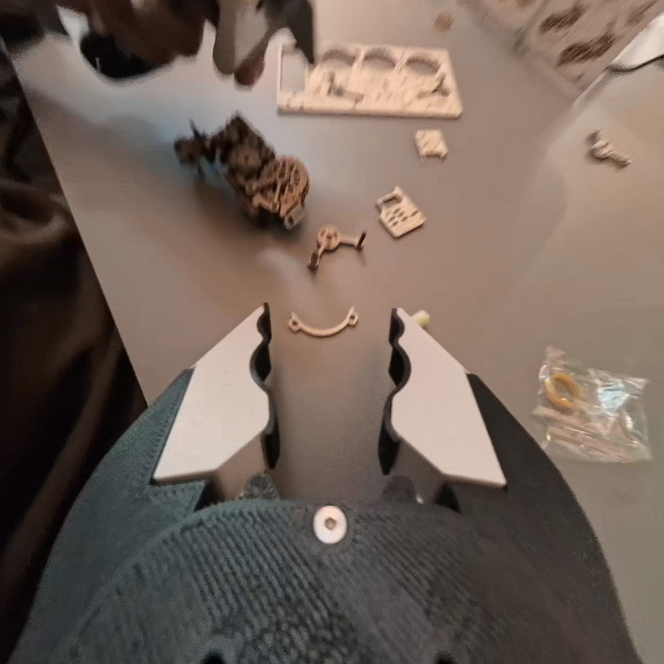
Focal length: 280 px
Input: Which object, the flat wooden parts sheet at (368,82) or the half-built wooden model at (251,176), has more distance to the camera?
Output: flat wooden parts sheet
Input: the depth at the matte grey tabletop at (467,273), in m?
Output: 0.199
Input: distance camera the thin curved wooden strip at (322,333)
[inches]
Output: 6.9
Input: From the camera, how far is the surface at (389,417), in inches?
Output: 3.0
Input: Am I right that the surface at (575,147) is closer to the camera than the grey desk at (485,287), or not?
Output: no
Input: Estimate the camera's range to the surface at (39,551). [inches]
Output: 6.1
